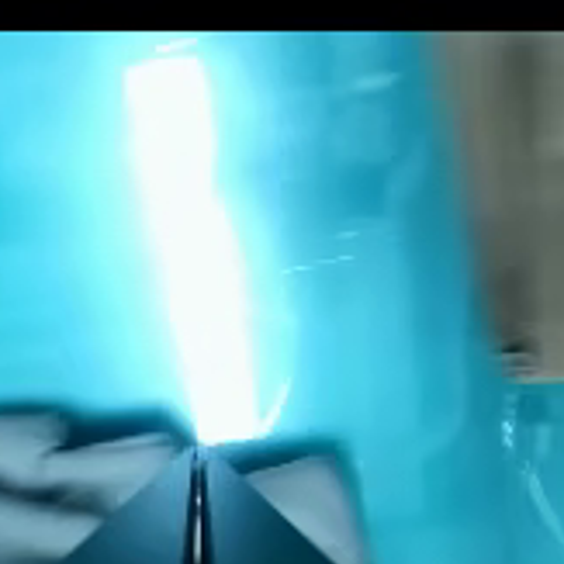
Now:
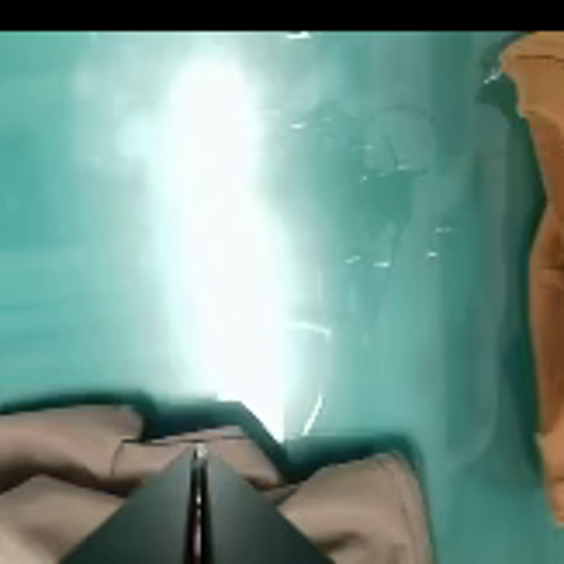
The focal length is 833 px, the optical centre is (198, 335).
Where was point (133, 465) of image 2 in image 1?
[62, 472]
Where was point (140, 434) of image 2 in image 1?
[66, 441]
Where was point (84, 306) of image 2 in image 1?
[5, 310]
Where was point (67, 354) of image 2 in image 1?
out of view
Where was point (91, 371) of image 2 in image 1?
[15, 377]
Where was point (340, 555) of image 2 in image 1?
hidden
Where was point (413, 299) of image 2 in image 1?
[338, 296]
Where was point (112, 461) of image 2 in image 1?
[40, 469]
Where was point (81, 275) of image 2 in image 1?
[0, 278]
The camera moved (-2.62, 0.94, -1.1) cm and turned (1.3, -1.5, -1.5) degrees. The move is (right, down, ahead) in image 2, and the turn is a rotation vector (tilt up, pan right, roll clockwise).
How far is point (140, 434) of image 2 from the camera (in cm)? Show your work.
Same point in image 1: (66, 441)
Lens distortion: small
With the camera's turn undone = (66, 441) rotated by (-1.3, 1.5, 1.5) degrees = (85, 457)
Disparity in x = 85 - 140 = -55 px
Pixels from centre = 85 - 198 = -113 px
Depth = (focal length * move right - pixels from centre * move ahead) / disparity = (833 * (-2.62) - (-113) * (-1.1)) / (-55) = (-2182.46 - 124.3) / (-55) = -2306.76 / (-55) = 41.9 cm
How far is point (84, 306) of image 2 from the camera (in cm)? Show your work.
Same point in image 1: (5, 310)
Lens distortion: small
With the camera's turn undone = (5, 310) rotated by (-1.3, 1.5, 1.5) degrees = (28, 324)
Disparity in x = 28 - 84 = -56 px
Pixels from centre = 28 - 198 = -170 px
Depth = (focal length * move right - pixels from centre * move ahead) / disparity = (833 * (-2.62) - (-170) * (-1.1)) / (-56) = (-2182.46 - 187) / (-56) = -2369.46 / (-56) = 42.3 cm
